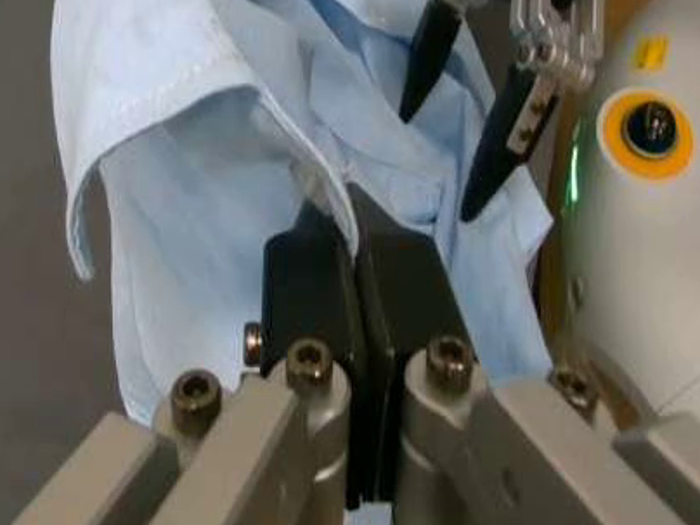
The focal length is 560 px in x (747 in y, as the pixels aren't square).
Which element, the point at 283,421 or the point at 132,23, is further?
the point at 132,23

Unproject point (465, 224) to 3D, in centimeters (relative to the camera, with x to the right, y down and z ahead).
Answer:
(5.7, -1.5, 29.5)

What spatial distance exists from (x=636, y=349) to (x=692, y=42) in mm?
290

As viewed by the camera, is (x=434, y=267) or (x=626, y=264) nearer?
(x=434, y=267)

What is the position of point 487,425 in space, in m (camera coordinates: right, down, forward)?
(0.020, 0.018, 0.086)

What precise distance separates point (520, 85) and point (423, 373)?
0.640 feet

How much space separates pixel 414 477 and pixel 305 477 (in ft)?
0.069

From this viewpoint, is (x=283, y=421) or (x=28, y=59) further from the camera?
(x=28, y=59)

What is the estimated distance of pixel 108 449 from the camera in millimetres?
73

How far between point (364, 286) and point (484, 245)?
0.640 ft

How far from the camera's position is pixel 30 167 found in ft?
1.428

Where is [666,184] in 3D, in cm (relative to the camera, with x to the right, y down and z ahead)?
(32.2, -6.1, 61.6)

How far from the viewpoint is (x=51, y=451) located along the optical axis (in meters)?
0.347

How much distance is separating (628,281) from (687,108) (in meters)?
0.168

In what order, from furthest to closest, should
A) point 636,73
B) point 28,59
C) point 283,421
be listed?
point 636,73 > point 28,59 > point 283,421

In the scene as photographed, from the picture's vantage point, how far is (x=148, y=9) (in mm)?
128

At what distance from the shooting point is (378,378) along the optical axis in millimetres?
103

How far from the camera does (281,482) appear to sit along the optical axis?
3.10 inches

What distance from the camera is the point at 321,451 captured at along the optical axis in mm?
93

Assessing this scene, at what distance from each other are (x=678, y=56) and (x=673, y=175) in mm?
133

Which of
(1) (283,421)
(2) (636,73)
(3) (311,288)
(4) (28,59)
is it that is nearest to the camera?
(1) (283,421)

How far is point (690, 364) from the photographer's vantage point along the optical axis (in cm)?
56.8

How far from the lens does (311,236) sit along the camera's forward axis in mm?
127
